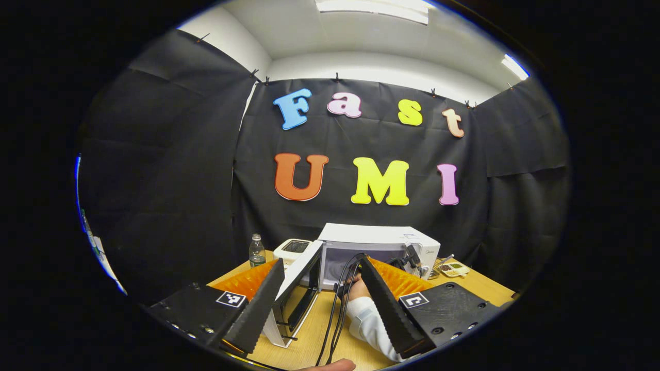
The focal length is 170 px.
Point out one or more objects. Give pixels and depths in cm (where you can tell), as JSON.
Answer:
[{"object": "table", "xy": [309, 335]}, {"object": "white sleeve", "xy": [368, 319]}, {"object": "white microwave oven", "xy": [381, 239], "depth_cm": 47.0}, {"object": "small white appliance", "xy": [292, 249], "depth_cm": 53.3}, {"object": "clear bottle", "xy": [257, 251]}]

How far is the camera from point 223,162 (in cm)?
76.8

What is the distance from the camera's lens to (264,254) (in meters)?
0.499

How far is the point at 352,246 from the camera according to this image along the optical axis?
0.438 meters

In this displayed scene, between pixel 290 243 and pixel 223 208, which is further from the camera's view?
pixel 223 208

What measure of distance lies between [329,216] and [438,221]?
25.48 inches

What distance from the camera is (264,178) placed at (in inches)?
34.88

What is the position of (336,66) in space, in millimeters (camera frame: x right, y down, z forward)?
(79, -1151, 1019)

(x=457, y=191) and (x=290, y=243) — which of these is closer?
(x=290, y=243)

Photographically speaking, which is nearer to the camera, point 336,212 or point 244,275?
point 244,275

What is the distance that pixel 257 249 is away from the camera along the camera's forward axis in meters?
0.481

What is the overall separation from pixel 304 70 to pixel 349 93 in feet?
1.701

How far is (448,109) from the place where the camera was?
866mm

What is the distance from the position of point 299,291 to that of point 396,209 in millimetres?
680

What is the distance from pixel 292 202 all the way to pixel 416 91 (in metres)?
1.278

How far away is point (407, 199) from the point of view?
33.53 inches

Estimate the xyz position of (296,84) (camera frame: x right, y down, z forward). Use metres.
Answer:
(-0.223, -0.838, 0.947)

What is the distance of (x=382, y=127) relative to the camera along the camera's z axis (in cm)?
91.2
